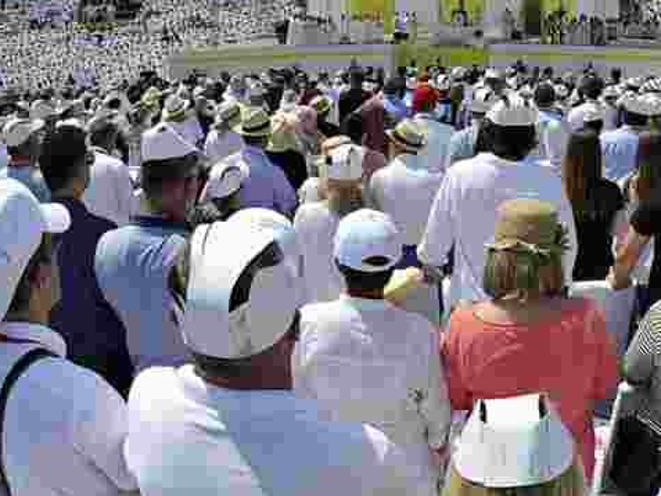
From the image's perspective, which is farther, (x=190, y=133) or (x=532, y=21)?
(x=532, y=21)

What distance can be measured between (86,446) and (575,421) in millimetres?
1545

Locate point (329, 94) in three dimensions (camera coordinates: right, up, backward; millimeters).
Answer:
(-15, 2084, -13162)

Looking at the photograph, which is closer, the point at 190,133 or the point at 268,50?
the point at 190,133

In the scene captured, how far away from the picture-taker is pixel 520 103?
4.74 m

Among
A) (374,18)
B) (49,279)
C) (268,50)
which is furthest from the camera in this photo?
(374,18)

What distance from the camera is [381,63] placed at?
2903cm

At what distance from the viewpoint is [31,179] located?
571 centimetres

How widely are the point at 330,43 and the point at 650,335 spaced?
2785 cm

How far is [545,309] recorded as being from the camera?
2.94 meters

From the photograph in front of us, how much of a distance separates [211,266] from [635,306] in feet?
11.8

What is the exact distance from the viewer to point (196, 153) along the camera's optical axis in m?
4.23

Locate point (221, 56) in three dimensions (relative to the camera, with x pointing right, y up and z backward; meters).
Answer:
(-3.29, 5.82, -29.54)

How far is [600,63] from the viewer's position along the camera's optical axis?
28.3 metres

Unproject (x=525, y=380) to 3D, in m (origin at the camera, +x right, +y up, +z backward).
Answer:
(0.60, -0.40, -2.95)

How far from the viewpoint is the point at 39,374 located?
2.38 metres

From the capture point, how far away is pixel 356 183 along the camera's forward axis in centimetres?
476

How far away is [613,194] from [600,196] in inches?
3.6

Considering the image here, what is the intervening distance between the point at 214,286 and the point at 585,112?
6797 mm

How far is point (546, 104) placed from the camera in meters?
10.2

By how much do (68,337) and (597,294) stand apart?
254cm

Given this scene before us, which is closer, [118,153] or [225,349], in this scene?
[225,349]

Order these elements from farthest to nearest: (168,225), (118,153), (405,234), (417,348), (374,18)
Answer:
1. (374,18)
2. (118,153)
3. (405,234)
4. (168,225)
5. (417,348)
